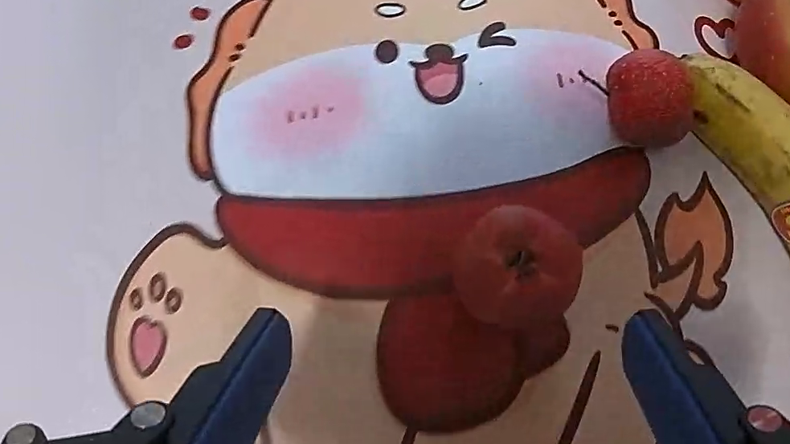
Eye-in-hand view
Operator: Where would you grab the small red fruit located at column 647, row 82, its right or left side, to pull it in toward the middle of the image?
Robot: Left.
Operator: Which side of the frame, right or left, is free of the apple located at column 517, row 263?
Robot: Left.
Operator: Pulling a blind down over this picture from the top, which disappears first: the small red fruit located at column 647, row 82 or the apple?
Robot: The small red fruit.
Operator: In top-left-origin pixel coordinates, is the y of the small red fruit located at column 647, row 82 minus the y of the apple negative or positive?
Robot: Negative.
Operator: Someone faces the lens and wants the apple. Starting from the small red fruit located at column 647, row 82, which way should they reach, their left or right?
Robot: Right.
